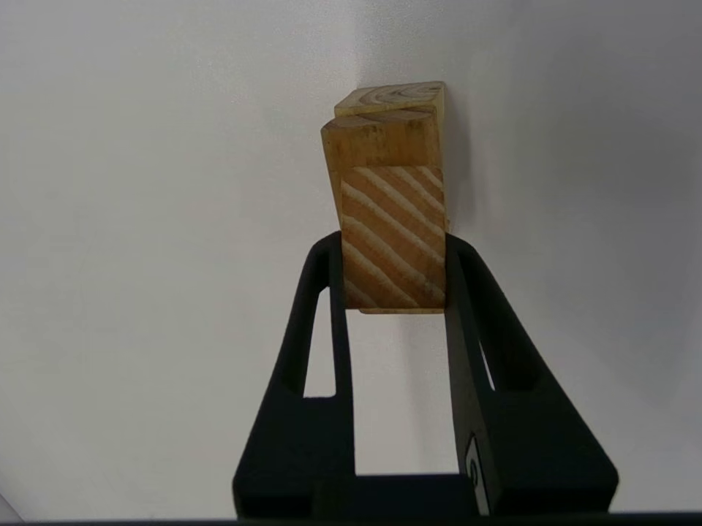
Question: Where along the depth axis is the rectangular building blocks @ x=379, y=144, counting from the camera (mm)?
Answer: 115 millimetres

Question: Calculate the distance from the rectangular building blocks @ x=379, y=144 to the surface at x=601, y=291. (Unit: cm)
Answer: 11 centimetres

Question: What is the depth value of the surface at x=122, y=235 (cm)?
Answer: 22 centimetres

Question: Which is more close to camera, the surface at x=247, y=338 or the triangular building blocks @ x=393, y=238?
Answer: the triangular building blocks @ x=393, y=238

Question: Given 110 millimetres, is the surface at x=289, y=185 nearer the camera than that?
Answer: no

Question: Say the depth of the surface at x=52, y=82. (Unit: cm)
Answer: 19 centimetres

